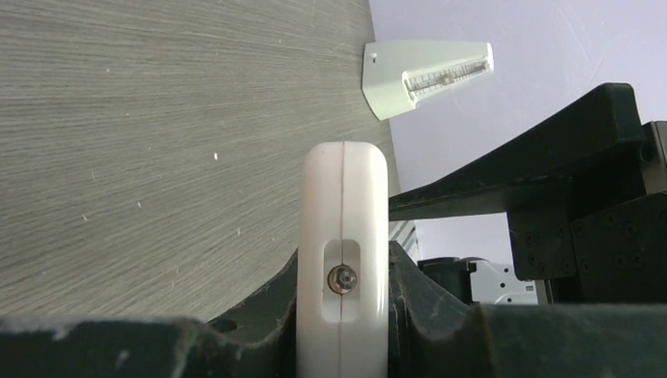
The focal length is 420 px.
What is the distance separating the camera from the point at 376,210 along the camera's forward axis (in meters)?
0.08

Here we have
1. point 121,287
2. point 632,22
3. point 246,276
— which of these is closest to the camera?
point 121,287

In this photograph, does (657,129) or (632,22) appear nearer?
(657,129)

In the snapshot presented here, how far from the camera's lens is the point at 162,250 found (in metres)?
0.27

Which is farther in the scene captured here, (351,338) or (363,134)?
(363,134)

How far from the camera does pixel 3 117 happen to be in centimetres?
19.5

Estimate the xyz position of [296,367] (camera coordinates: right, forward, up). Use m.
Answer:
(-0.007, 0.082, -0.035)

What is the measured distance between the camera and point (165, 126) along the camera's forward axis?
0.925 feet

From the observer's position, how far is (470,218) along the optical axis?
82.3 centimetres

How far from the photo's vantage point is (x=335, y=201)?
81mm

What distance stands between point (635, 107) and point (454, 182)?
0.233 ft

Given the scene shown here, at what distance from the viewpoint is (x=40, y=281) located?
0.656 feet

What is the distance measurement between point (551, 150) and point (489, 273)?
1.209 ft

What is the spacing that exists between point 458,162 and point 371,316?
0.76m

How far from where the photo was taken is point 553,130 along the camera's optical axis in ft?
0.48

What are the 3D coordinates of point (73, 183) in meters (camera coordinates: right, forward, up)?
(-0.132, 0.220, 0.003)

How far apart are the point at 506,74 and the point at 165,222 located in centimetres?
66.3

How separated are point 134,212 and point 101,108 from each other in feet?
0.20

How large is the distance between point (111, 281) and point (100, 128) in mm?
84

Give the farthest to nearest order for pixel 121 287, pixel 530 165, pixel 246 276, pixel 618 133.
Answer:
pixel 246 276 → pixel 121 287 → pixel 530 165 → pixel 618 133

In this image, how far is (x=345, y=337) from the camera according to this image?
0.249ft

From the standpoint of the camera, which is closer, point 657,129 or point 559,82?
point 657,129

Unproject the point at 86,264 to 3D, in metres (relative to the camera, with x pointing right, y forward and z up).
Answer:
(-0.126, 0.221, -0.039)
